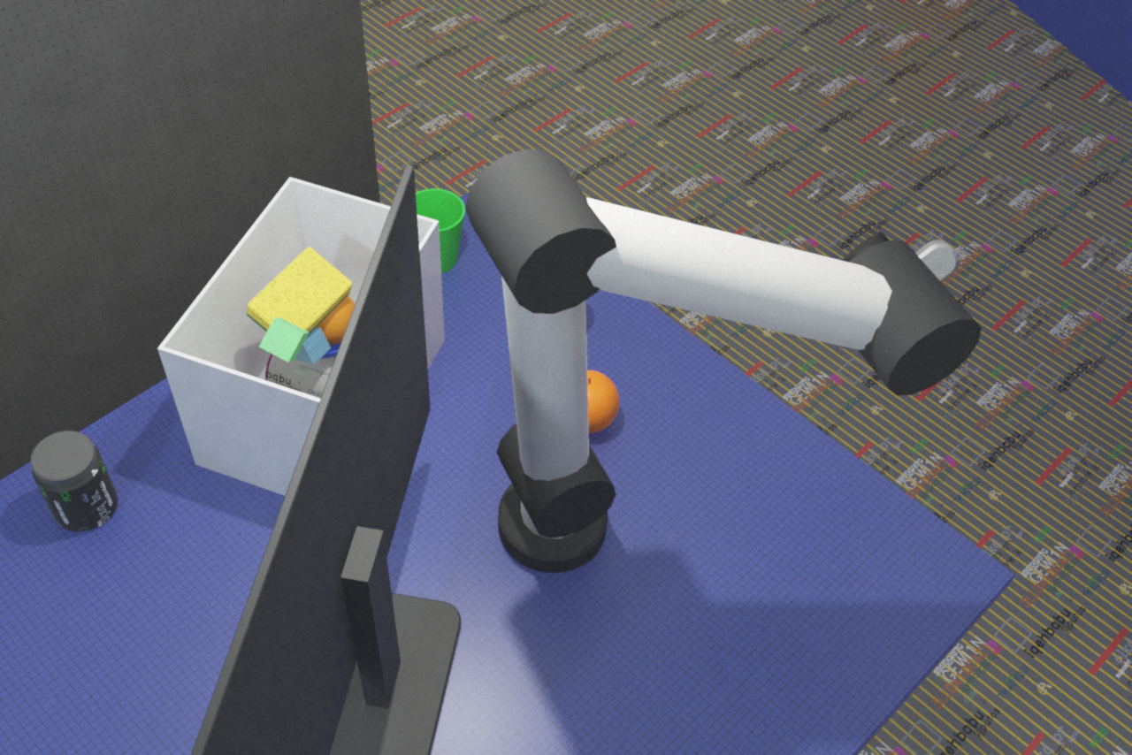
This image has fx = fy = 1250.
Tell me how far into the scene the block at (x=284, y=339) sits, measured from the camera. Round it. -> about 1.4 metres
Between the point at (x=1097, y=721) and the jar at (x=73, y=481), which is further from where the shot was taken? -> the point at (x=1097, y=721)
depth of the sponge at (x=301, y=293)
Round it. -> about 1.5 metres
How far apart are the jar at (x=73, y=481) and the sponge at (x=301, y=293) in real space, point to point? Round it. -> about 0.3 metres
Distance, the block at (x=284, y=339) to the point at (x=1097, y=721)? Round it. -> about 1.8 metres
